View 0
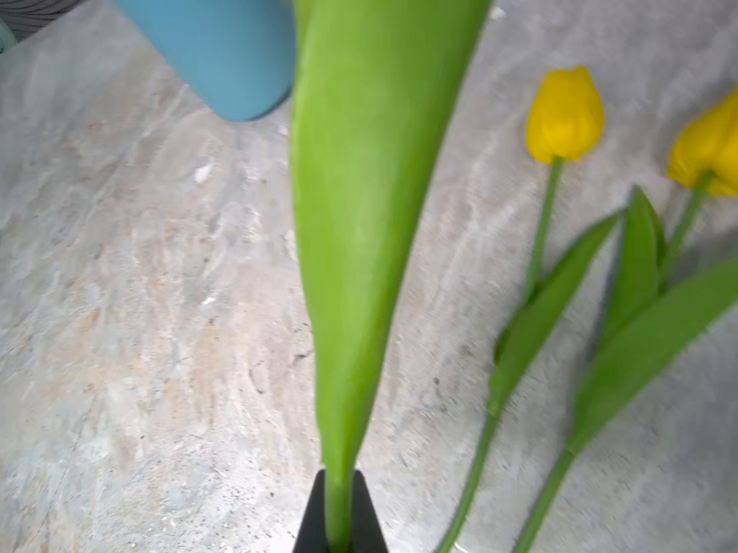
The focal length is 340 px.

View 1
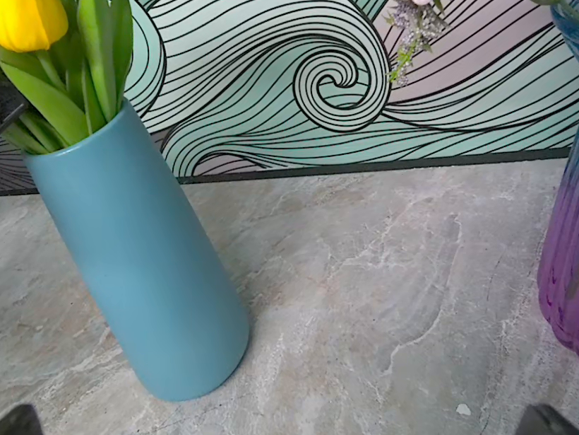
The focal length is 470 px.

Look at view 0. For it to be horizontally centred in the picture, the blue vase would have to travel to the right.
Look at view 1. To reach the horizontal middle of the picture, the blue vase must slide right.
